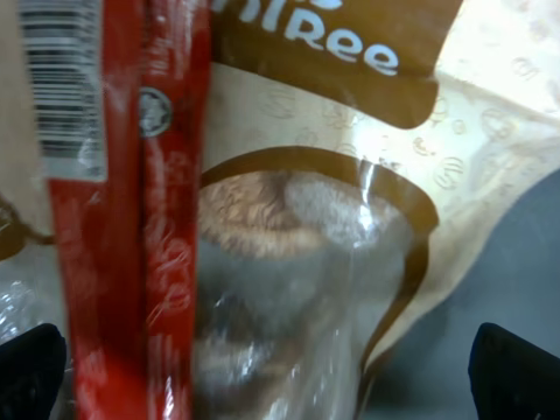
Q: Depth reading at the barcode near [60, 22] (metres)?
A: 0.061 m
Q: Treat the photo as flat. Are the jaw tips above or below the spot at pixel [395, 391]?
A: above
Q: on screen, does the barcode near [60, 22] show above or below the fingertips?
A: above
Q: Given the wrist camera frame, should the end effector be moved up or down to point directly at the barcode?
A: up
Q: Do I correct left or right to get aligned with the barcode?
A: left
